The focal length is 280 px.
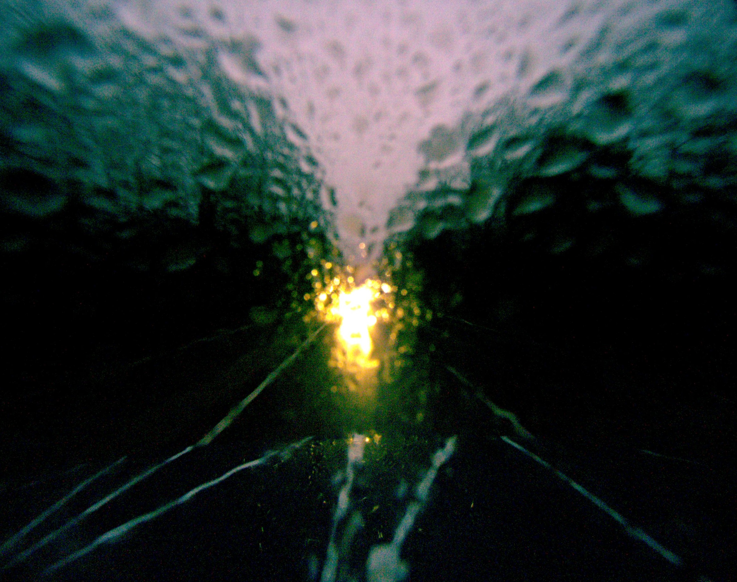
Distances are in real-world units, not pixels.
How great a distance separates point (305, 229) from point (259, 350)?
34.5 m

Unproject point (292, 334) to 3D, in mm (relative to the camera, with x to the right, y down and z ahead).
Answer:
(-3154, 1797, 11458)

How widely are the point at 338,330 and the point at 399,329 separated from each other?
8.48ft

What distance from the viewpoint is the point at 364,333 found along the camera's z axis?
33.3 ft

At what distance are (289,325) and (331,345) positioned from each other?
6.98m

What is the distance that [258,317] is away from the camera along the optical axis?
2905cm

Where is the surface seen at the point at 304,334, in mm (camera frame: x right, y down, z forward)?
(-2636, 1767, 11406)

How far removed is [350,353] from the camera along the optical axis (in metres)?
7.44

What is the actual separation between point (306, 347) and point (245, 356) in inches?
67.6

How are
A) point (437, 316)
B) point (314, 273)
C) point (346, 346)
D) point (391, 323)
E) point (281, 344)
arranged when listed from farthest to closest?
point (314, 273)
point (437, 316)
point (391, 323)
point (281, 344)
point (346, 346)

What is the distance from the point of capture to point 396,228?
74.9m

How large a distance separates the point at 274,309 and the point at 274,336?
23135 mm

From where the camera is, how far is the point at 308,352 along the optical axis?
7.64m

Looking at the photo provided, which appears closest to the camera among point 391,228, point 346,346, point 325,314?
point 346,346

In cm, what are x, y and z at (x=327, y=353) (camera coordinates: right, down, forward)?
(-111, 169, 755)

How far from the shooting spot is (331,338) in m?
9.82

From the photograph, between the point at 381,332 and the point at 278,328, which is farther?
the point at 278,328

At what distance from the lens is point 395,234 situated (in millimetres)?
76854

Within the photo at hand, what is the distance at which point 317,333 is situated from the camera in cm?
1102

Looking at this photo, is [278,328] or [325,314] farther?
[325,314]

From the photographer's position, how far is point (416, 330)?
10718 millimetres

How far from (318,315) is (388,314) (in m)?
5.61

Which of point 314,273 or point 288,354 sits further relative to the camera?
point 314,273
